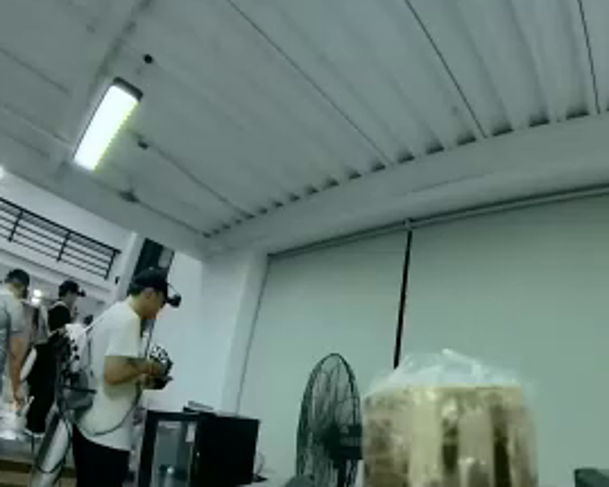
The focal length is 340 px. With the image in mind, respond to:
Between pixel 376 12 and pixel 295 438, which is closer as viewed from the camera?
pixel 376 12

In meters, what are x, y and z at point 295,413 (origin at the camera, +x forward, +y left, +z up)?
(2.703, 0.144, -1.376)

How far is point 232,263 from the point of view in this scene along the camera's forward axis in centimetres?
406.1

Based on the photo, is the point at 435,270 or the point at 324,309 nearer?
the point at 435,270

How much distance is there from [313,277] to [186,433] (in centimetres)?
175.7

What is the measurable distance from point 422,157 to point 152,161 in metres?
2.409

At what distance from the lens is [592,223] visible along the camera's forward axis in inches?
59.50

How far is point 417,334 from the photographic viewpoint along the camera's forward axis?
213.5 centimetres

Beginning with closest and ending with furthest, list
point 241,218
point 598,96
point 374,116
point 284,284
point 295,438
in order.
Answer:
point 598,96 < point 374,116 < point 295,438 < point 284,284 < point 241,218

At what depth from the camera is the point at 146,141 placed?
3.045 meters

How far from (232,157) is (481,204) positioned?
2022mm

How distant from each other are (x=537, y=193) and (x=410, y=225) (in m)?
0.987

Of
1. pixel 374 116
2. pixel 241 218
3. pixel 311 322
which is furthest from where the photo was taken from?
pixel 241 218

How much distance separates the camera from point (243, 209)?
380.6 cm

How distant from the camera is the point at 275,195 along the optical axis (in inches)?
134.38

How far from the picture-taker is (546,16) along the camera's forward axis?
122.5 centimetres

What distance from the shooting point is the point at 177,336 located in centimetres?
449.6

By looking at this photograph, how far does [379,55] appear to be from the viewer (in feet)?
5.876

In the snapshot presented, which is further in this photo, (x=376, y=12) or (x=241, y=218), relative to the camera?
(x=241, y=218)

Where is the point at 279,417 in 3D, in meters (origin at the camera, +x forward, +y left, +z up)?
(2.822, 0.290, -1.466)

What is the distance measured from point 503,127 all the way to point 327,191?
1585 mm

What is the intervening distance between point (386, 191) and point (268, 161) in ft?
3.330

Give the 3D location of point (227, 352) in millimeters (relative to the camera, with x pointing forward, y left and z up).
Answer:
(3428, 791, -1033)
